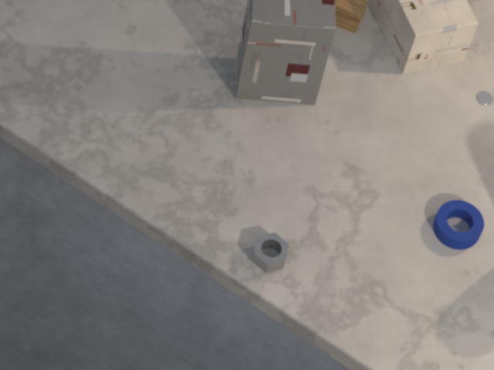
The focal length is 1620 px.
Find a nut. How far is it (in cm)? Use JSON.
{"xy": [272, 243], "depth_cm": 189.9}
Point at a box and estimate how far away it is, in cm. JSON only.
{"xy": [284, 49], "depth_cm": 193.3}
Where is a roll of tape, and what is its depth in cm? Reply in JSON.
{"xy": [453, 235], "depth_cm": 192.6}
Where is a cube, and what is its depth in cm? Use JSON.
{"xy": [350, 14], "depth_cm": 207.2}
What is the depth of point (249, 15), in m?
1.916
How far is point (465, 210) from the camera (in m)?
1.947
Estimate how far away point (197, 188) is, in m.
1.940
